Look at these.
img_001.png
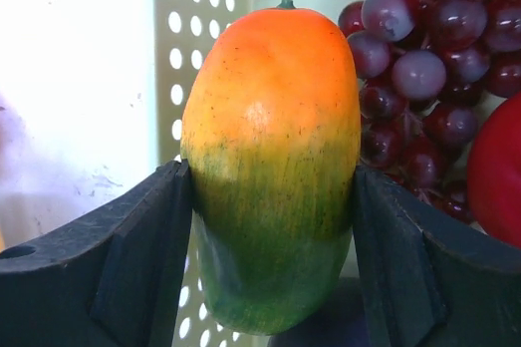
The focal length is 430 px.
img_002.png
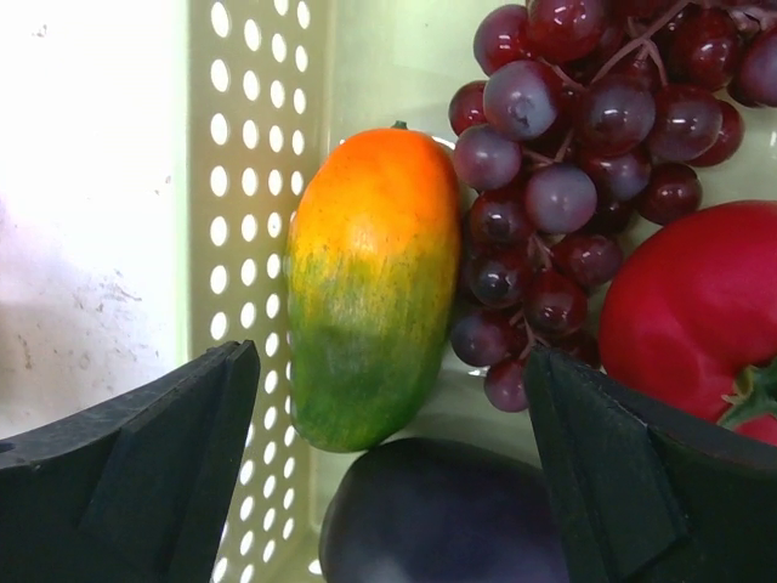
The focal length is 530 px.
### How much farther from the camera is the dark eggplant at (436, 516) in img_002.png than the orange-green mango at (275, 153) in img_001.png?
0.044 m

